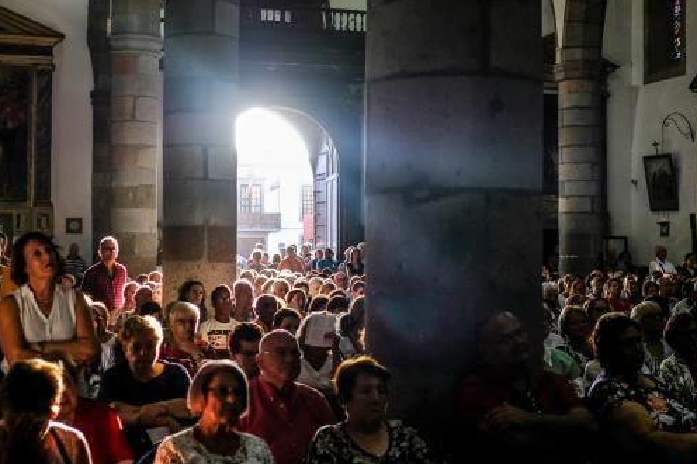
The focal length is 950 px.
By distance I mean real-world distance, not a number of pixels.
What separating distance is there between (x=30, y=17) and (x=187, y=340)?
1726 cm

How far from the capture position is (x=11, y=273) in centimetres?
500

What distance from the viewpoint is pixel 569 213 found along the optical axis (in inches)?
712

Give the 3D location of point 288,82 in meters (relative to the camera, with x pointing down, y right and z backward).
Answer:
(-3.59, -1.43, -22.71)

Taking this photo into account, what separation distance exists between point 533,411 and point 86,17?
19700 millimetres

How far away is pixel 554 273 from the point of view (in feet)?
69.1

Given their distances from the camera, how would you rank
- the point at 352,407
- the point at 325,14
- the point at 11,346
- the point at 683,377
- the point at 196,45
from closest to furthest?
the point at 352,407 → the point at 11,346 → the point at 683,377 → the point at 196,45 → the point at 325,14

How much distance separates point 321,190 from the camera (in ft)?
86.0

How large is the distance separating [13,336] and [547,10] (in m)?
22.8

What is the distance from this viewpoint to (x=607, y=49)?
2571 cm

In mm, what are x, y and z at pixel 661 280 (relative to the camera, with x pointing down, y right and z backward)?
(576, 3722, -11418)

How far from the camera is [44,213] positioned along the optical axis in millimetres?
20886

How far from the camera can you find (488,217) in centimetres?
406

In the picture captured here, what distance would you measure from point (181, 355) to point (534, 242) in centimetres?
295

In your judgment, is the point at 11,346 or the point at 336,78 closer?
the point at 11,346

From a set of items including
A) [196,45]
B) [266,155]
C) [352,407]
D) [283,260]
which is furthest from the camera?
[266,155]

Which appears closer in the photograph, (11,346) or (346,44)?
(11,346)

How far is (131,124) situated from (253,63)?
896 cm

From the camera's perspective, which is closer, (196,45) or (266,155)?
(196,45)

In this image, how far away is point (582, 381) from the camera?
6.65 meters

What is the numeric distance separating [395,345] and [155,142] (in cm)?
1021

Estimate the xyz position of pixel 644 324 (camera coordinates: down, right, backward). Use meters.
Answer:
(0.62, 1.99, -6.47)

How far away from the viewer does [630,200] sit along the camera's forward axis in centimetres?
2553
